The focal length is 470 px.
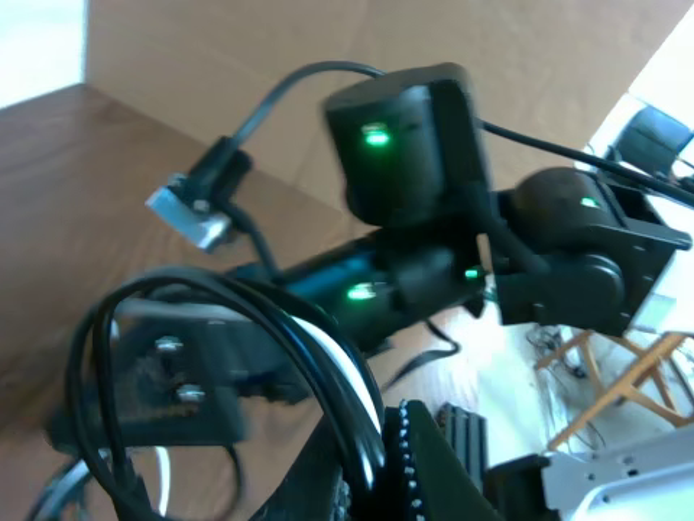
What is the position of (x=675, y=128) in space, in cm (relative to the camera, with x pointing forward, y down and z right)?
(289.0, -86.2, 214.2)

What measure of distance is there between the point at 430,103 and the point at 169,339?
0.467 feet

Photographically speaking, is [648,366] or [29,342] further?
[648,366]

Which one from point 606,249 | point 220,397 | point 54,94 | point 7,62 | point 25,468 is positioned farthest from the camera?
point 54,94

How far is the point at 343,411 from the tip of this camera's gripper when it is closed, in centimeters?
2.1

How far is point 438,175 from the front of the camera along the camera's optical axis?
8.35 inches

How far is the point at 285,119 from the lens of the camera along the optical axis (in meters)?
0.817

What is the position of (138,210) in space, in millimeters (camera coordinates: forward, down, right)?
(674, -70, -290)

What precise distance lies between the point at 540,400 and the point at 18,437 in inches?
83.57

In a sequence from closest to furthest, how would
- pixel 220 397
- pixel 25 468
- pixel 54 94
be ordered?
pixel 220 397 → pixel 25 468 → pixel 54 94

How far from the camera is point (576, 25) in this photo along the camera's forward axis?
2.095 feet

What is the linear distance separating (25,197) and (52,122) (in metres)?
0.196

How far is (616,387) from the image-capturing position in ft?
6.065

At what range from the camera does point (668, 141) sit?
113.51 inches

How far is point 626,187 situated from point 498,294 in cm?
10.3

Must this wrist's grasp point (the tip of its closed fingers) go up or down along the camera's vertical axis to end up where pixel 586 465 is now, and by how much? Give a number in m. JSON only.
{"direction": "down", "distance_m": 0.127}

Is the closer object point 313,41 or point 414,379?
point 414,379

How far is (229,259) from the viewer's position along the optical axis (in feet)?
2.184

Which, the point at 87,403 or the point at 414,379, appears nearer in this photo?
the point at 87,403

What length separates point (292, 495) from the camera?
6.1 cm

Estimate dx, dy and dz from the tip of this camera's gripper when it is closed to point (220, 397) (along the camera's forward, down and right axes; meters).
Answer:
(0.084, 0.017, -0.053)

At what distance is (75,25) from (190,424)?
829 mm

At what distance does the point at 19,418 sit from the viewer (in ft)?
1.369

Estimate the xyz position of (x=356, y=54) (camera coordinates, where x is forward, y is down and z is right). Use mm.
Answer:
(728, -320, 16)

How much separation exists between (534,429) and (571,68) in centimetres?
169.3

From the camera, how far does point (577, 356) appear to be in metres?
2.383

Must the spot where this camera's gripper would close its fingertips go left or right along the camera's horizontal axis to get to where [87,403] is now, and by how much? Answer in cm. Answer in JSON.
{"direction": "left", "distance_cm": 10.6}
